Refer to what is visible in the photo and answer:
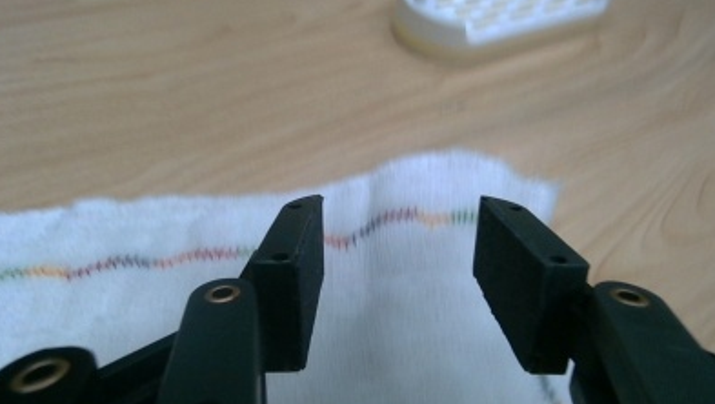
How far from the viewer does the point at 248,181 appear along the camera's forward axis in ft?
0.536

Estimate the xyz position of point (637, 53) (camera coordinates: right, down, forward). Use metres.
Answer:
(0.161, -0.085, 0.224)

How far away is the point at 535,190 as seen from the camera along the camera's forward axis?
164 millimetres

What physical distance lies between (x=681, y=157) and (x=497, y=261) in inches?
6.04

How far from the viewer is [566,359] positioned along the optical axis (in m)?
0.072

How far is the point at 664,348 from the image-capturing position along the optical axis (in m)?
0.054

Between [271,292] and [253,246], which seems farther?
[253,246]

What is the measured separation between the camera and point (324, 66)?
20.9 cm

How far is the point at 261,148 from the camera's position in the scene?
174 mm

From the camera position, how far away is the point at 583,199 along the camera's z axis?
162 millimetres

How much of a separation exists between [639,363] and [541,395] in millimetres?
79

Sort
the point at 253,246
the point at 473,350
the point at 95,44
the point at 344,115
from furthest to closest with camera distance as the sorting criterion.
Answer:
the point at 95,44 > the point at 344,115 > the point at 253,246 > the point at 473,350

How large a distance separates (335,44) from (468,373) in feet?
0.583

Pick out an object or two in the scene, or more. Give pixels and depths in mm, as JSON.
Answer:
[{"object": "table", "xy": [202, 88], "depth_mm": 197}]

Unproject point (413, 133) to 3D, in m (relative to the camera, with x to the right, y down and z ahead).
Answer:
(0.026, -0.031, 0.181)

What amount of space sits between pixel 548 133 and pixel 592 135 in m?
0.021

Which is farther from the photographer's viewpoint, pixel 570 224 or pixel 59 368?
pixel 570 224

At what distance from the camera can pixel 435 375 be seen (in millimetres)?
121
